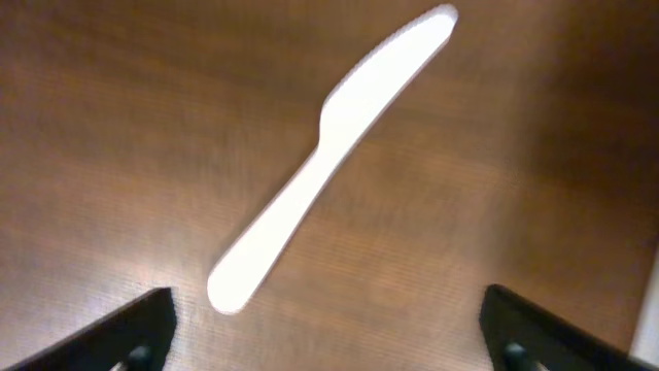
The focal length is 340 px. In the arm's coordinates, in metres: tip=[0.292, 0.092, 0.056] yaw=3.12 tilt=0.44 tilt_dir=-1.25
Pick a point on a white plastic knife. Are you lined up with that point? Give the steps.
White plastic knife: at (319, 165)
Going straight down, the gripper lands at: (350, 250)
Offset right in the image ≈ -0.016 m
Offset up in the image ≈ 0.041 m
Image right, in the arm's axes = (cos(yaw), sin(yaw)) = (cos(3.12), sin(3.12)) = (-1.000, 0.022)
Image up, in the arm's axes = (-sin(yaw), cos(yaw)) = (-0.022, -1.000)
Move = offset right × image right + offset up × image up = -0.016 × (-1.000, 0.022) + 0.041 × (-0.022, -1.000) = (0.015, -0.041) m
Goal = tip + move = (0.292, 0.092) + (0.015, -0.041) = (0.307, 0.051) m
Length of the move = √(0.015² + (-0.041)²) = 0.044 m
Lined up (within 0.02 m)? 0.044 ≥ 0.02, so no
